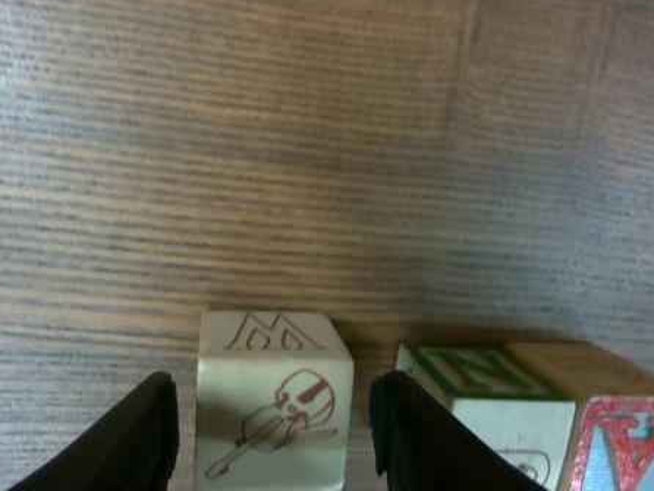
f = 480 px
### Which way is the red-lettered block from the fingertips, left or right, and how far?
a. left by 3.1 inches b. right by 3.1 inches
b

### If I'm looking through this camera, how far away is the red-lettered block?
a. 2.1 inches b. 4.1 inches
b

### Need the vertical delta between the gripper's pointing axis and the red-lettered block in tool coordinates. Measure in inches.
Down by 0.5 inches.

